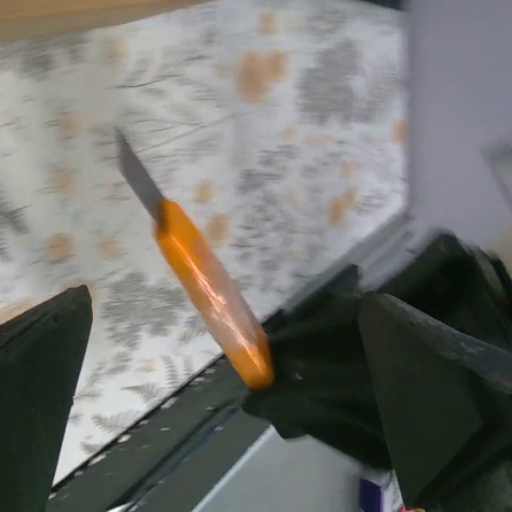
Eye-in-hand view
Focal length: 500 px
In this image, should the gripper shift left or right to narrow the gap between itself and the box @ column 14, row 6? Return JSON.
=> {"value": "left"}
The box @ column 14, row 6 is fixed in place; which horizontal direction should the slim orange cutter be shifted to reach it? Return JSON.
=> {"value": "left"}
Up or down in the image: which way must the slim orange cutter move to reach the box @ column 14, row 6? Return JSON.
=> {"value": "up"}
